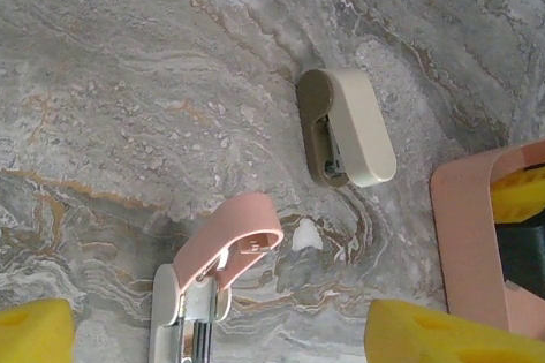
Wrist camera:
The lateral move that lines the hand up with the stapler located at (196, 329) is 0.009 metres left.
Measured in the wrist cam image, the stapler located at (196, 329)'s vertical distance from the end effector's aim line is 0.081 metres down.
